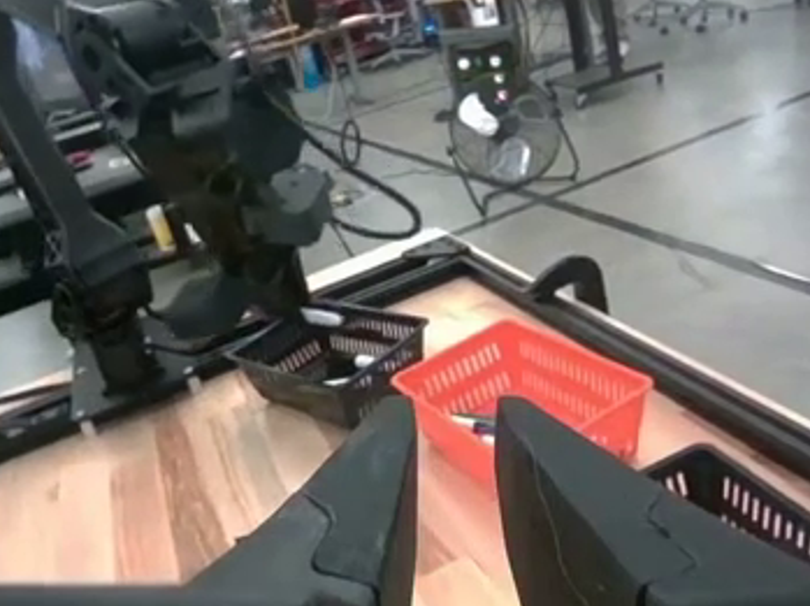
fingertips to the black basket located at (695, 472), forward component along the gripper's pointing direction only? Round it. Approximately 10 inches.
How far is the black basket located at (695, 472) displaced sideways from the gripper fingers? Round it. Just about 6 inches to the right.
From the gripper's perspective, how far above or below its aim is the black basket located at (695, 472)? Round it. Shift 7 inches down to line up.
